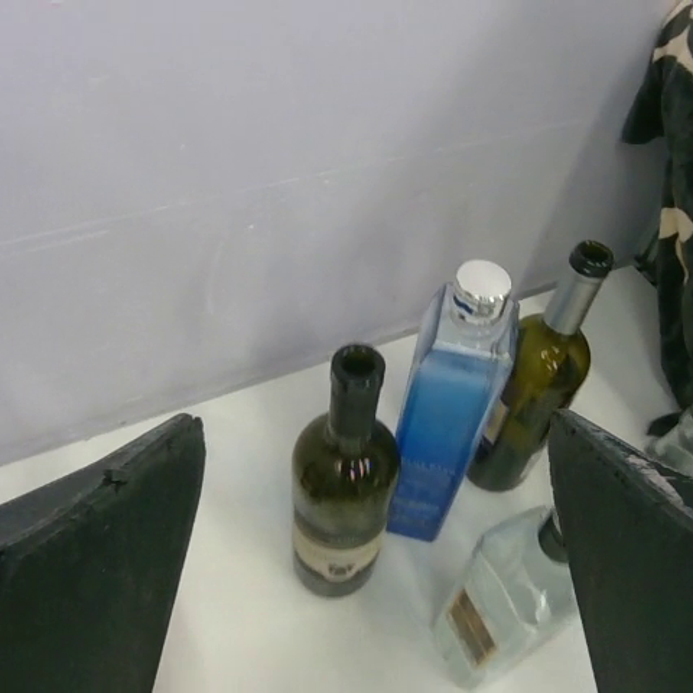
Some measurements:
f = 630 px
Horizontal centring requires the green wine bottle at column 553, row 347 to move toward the left.
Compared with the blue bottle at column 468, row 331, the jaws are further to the left in the image.
